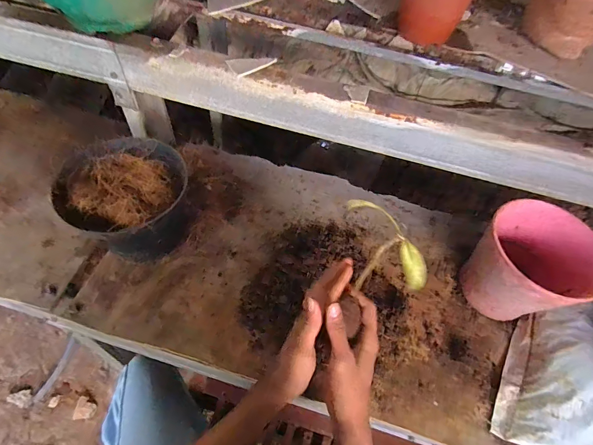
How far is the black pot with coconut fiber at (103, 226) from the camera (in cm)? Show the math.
Endpoints: (51, 187), (187, 187)
True size ≈ 21.2 cm
Size in the image = 187 - 51 = 136 px
Focal length ≈ 340 px
Distance from the camera = focal length × true size / size in the image = 340 × 21.2 / 136 = 53.0 cm
